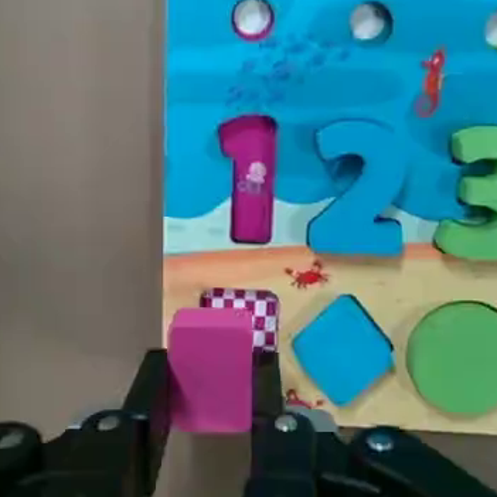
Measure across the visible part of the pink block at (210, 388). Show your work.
Actual size: about 3.3 cm
Edges: (210, 309), (210, 432)
Size in pixels = 432 - 309 = 123 px
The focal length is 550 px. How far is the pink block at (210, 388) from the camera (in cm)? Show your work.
Depth = focal length * actual size / size in pixels = 550 * 3.3 / 123 = 14.8 cm
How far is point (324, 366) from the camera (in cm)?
17.2
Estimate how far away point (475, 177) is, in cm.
15.8
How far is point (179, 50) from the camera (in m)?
0.155
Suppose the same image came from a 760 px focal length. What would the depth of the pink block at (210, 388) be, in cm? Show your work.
Depth = focal length * actual size / size in pixels = 760 * 3.3 / 123 = 20.4 cm
